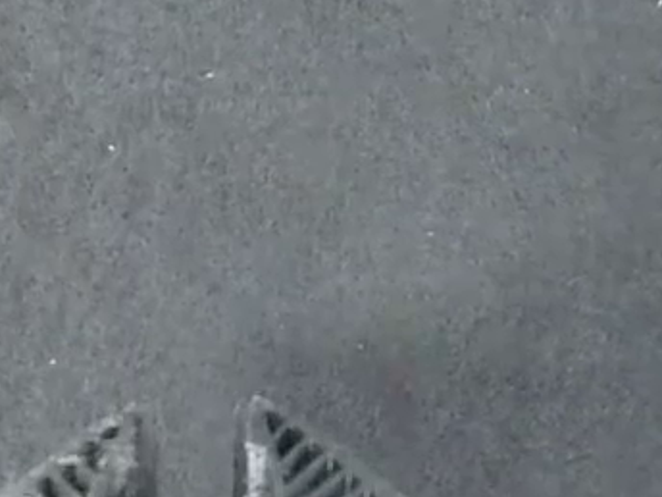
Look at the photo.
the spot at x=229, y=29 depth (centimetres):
18
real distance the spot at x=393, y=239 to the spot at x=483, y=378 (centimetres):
3
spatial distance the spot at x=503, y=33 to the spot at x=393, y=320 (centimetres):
6
